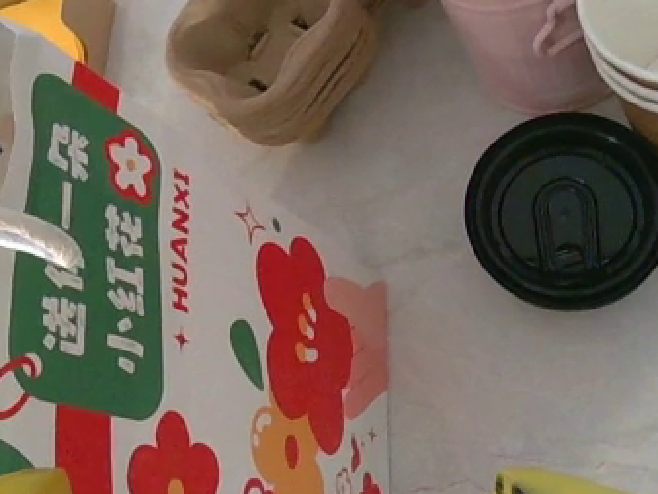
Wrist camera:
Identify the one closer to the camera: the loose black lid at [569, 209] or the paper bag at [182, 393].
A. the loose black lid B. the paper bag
B
